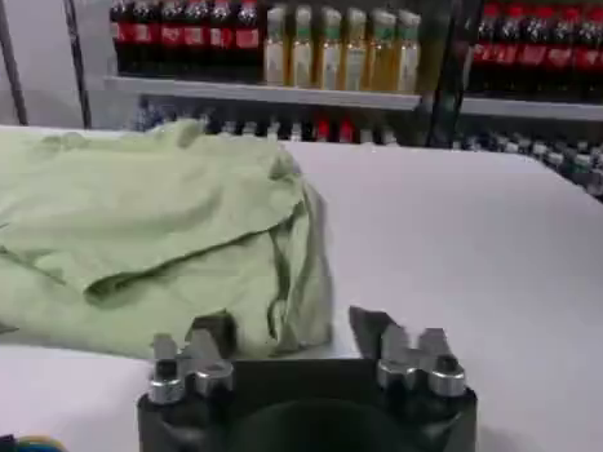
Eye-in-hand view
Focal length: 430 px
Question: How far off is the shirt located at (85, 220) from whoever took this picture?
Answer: around 30 cm

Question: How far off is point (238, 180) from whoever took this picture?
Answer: around 39 cm

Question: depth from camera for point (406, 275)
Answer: around 29 cm

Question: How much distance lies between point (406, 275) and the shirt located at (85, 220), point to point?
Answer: around 23 cm

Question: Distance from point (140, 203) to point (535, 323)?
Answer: around 29 cm

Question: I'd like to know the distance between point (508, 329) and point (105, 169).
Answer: around 37 cm

